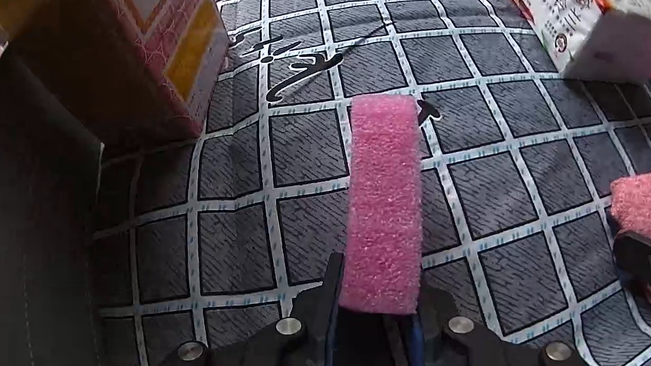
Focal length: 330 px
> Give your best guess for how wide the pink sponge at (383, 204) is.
2.1 cm
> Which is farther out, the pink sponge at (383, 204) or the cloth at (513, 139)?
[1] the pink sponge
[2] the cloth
2
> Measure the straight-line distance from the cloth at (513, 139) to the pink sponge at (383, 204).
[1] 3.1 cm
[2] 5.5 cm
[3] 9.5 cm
3
